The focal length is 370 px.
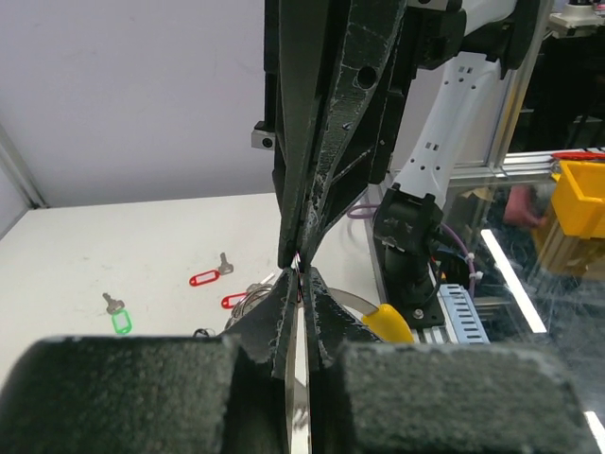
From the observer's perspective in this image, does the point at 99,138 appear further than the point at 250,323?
Yes

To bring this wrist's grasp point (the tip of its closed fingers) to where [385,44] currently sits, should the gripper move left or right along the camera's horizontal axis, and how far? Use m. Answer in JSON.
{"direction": "right", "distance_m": 0.032}

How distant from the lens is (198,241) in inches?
26.10

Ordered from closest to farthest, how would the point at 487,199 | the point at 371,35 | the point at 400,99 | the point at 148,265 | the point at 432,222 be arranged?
the point at 371,35 → the point at 400,99 → the point at 432,222 → the point at 148,265 → the point at 487,199

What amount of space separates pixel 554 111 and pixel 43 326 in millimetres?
2254

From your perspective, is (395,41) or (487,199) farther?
(487,199)

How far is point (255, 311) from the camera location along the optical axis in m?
0.098

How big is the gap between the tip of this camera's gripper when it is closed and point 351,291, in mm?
427

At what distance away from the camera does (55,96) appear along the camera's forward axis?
0.692 metres

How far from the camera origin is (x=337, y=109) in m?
0.148

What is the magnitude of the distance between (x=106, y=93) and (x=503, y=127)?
76.4cm

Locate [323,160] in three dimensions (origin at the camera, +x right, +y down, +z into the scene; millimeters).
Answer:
(8, -28, 146)

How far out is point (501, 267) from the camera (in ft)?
1.860

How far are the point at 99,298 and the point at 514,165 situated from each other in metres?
0.827

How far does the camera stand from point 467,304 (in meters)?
0.518

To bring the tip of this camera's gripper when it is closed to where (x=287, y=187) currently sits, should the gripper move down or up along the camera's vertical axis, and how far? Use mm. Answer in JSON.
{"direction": "up", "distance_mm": 35}

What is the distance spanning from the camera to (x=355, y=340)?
3.07 inches

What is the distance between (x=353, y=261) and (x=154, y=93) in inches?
18.87

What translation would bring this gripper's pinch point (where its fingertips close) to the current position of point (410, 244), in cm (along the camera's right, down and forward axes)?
(13.5, -0.1, 31.4)

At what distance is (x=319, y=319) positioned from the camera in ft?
0.302

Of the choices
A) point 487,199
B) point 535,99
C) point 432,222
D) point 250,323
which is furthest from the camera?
point 535,99

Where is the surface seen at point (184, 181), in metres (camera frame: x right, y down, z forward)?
(-0.259, -0.108, 0.810)

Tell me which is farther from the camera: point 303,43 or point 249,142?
point 249,142

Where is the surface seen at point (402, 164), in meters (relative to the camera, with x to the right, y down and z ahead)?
(0.214, -0.143, 0.797)

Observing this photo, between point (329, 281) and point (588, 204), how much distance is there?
407 mm

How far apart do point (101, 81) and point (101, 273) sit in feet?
1.152

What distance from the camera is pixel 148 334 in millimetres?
517
